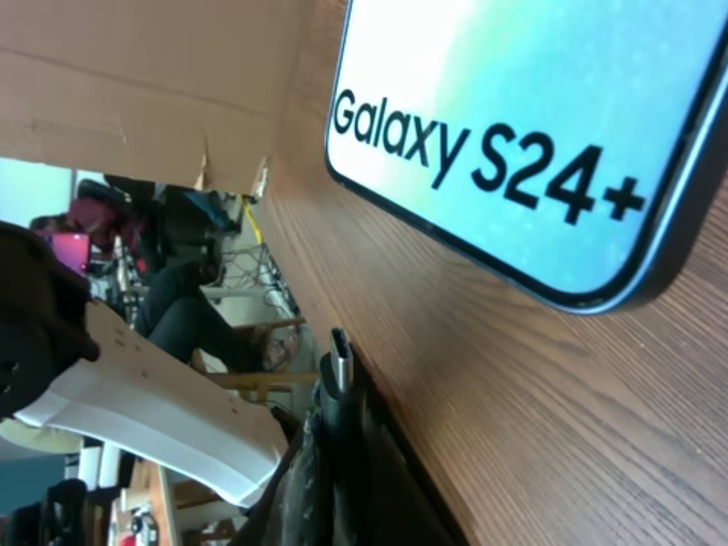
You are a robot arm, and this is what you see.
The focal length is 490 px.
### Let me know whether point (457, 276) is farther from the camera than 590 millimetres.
no

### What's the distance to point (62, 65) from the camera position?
64.6 centimetres

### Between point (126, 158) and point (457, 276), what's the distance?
57.0 centimetres

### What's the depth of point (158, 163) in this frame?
77.1 centimetres

